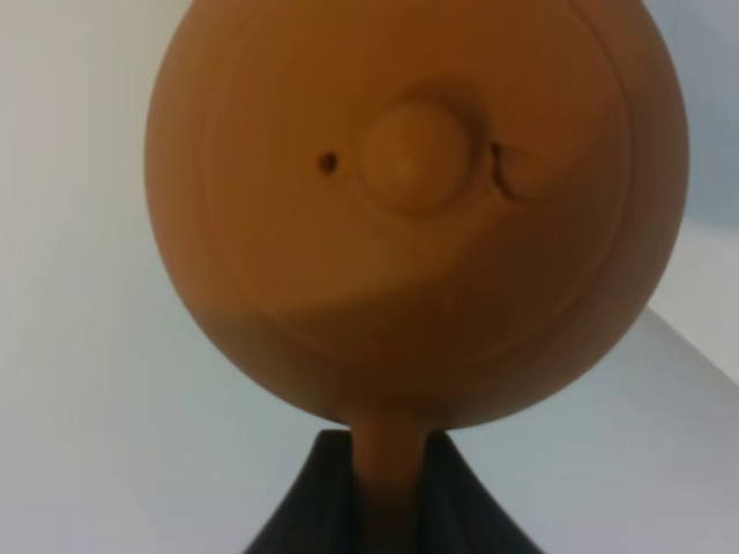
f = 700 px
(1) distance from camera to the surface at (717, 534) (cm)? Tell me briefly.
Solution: 31.6 cm, roughly.
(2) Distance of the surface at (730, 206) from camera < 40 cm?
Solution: Yes.
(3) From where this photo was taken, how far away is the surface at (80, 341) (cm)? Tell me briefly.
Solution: 30.9 cm from the camera.
